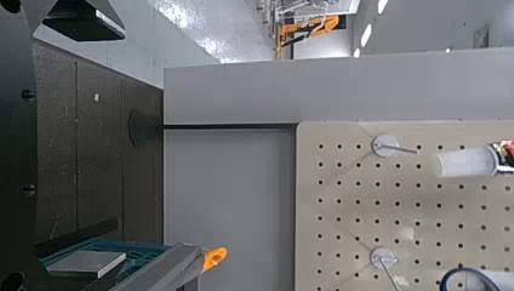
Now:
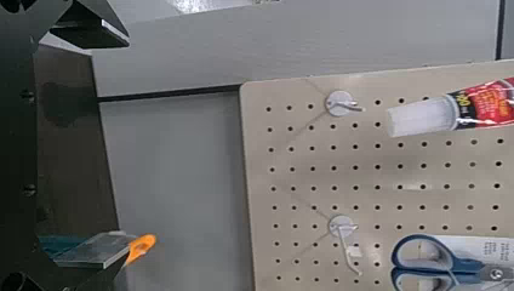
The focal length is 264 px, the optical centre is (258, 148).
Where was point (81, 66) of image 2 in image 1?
[156, 97]
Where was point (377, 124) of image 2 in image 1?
[418, 166]
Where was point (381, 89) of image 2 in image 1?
[423, 135]
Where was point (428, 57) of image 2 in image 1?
[462, 112]
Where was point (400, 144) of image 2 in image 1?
[439, 185]
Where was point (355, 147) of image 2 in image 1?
[398, 185]
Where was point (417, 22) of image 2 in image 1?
[452, 83]
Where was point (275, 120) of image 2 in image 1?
[326, 156]
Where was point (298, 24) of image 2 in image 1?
[349, 77]
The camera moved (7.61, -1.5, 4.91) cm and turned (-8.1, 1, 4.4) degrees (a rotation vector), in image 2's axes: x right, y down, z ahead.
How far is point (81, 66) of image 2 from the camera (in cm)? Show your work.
Same point in image 1: (156, 97)
Lens distortion: small
With the camera's turn undone = (156, 97) rotated by (8.1, -1, -4.4) degrees = (142, 65)
Parallax in x = 142 - 81 = 61 px
Pixels from centre = 142 - 258 = -116 px
Depth = (focal length * move right - pixels from centre * move ahead) / parallax = (264 * 7.61 - (-116) * 4.91) / 61 = (2009.04 - (-569.56)) / 61 = 2578.6 / 61 = 42.3 cm
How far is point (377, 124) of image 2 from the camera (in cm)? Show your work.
Same point in image 1: (418, 166)
Lens distortion: small
With the camera's turn undone = (418, 166) rotated by (8.1, -1, -4.4) degrees = (412, 117)
Parallax in x = 412 - 377 = 35 px
Pixels from centre = 412 - 258 = 154 px
Depth = (focal length * move right - pixels from centre * move ahead) / parallax = (264 * 7.61 - 154 * 4.91) / 35 = (2009.04 - 756.14) / 35 = 1252.9 / 35 = 35.8 cm
